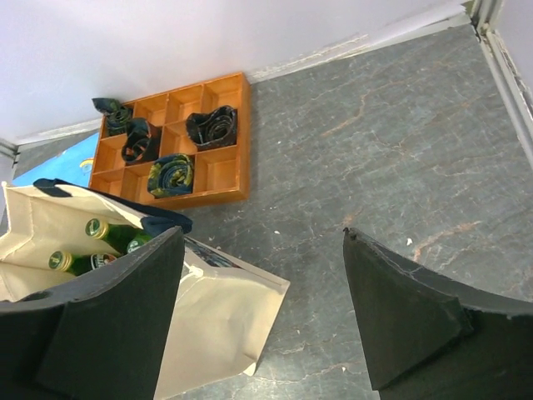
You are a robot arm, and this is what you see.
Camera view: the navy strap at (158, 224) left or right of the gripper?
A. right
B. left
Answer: B.
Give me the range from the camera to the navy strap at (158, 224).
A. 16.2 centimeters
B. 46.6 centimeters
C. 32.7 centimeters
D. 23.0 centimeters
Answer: C.
